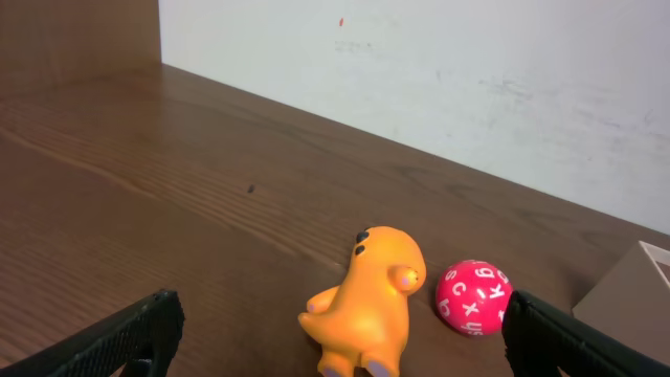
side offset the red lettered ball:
right 11 centimetres
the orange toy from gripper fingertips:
14 centimetres
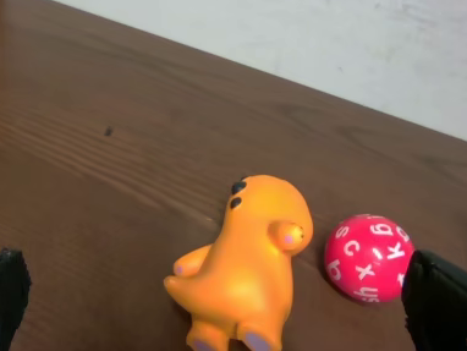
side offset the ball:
right 11 centimetres
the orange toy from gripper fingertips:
14 centimetres
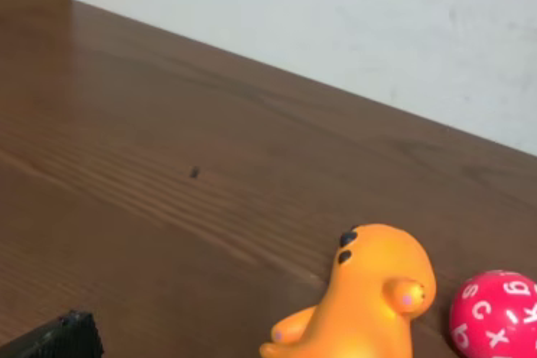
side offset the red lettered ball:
right 12 centimetres
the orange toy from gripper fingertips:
14 centimetres
